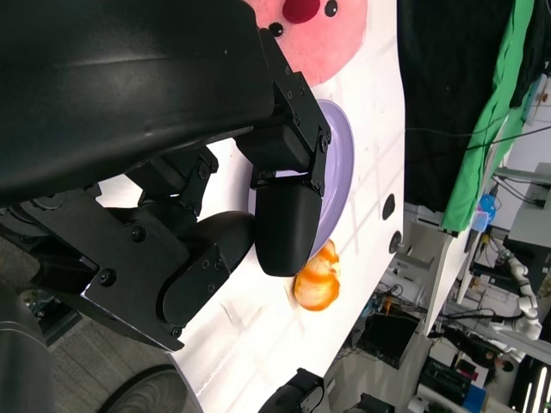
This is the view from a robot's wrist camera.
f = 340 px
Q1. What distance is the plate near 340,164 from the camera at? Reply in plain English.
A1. Around 461 millimeters.

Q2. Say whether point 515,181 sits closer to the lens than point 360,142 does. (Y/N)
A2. N.

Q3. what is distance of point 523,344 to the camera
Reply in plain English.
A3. Roughly 2117 millimeters from the viewpoint.

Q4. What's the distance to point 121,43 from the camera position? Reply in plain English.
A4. Roughly 60 millimeters from the viewpoint.

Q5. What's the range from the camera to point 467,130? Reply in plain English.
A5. I'd estimate 856 millimeters.

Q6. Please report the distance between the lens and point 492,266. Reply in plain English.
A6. Around 2714 millimeters.

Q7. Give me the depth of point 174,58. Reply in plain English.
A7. 69 millimeters from the camera.

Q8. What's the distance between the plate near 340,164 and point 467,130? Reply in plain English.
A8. Roughly 572 millimeters.

